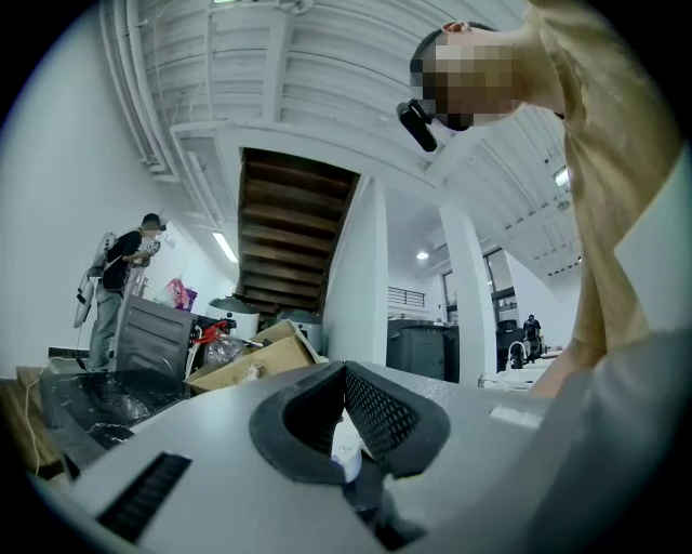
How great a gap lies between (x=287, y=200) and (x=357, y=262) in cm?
112.3

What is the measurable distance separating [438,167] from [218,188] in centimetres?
285.3

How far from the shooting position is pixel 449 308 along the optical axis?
685.6 centimetres

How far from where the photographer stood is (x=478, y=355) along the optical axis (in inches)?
40.59

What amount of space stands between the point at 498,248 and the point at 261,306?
336.46 inches

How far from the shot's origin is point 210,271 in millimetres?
3197

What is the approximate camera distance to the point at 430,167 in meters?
1.51

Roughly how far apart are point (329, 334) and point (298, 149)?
2.21 metres

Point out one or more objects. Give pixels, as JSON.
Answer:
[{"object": "person", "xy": [118, 275]}]

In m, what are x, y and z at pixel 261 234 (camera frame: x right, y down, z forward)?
(-1.118, -0.568, 1.935)

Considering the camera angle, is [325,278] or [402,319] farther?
[325,278]

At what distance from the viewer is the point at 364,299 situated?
4.064ft

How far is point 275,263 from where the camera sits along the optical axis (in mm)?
2318

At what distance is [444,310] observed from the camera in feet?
23.69

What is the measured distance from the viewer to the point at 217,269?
3.55 metres

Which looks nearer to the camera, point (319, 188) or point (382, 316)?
point (382, 316)

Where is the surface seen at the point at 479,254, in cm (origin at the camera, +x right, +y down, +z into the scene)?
(128.7, -22.9, 134.0)

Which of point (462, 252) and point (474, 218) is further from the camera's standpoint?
point (474, 218)
